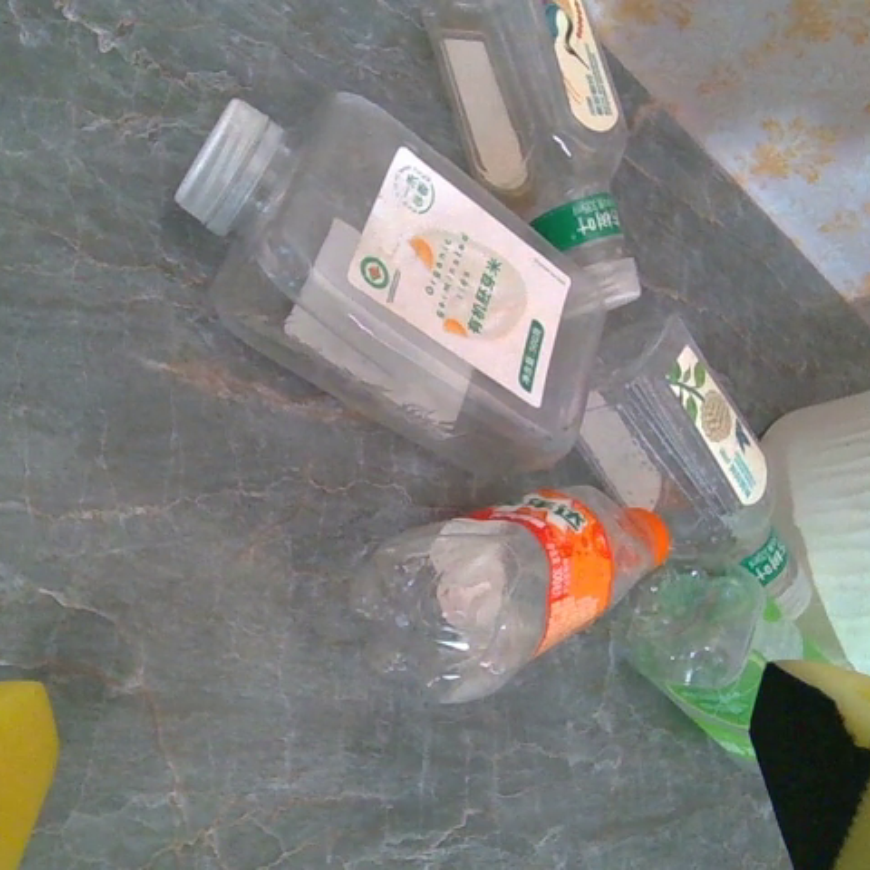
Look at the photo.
Prompt: what correction lines the end effector up with the white label at (439, 261)? horizontal and vertical
Response: About 13 millimeters right and 19 millimeters up.

Prompt: In this wrist-cam shot, is the bottle at (466, 597) right of the fingers?
Response: Yep.

Prompt: Still short of the bottle at (466, 597) after the jaws advance 50 millimeters straight ahead?
Response: Yep.

Prompt: Along the approach vector, what's the offset from the TCP to the white label at (439, 261)?
Response: Roughly 180 millimeters ahead of the tips.

